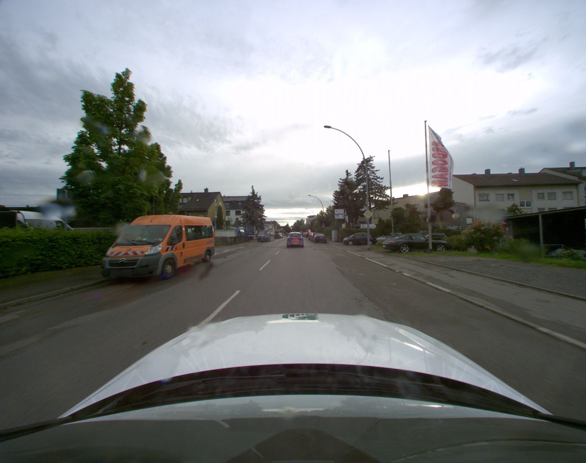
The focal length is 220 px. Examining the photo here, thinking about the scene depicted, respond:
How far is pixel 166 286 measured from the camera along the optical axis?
6.73 m

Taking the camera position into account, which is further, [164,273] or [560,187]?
[560,187]

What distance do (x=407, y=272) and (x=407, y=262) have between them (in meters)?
2.50

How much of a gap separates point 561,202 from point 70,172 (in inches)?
2501

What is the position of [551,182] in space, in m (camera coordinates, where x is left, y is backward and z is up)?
(-44.07, -38.00, 8.19)

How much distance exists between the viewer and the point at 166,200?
60.4 feet

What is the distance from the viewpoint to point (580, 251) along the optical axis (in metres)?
10.9

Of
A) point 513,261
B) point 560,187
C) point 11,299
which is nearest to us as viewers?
point 11,299

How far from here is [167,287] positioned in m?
6.70

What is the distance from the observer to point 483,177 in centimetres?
4174

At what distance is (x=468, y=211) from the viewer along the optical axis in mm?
39911

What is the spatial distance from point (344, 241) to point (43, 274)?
23.7m

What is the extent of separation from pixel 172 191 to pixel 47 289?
13.8 metres

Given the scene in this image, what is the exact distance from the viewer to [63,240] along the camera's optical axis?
8.85 metres

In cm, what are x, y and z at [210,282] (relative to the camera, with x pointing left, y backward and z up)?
(276, -701, -165)

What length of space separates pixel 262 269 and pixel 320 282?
320 centimetres

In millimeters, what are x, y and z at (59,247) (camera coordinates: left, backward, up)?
(9460, -8738, -696)

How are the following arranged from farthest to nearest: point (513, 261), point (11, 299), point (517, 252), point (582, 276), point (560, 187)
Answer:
point (560, 187)
point (517, 252)
point (513, 261)
point (582, 276)
point (11, 299)

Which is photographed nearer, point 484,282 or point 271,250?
point 484,282

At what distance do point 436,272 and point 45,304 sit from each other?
11.3 m

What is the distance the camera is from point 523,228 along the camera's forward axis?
20.2m

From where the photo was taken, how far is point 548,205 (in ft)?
125

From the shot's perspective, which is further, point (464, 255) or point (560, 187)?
point (560, 187)
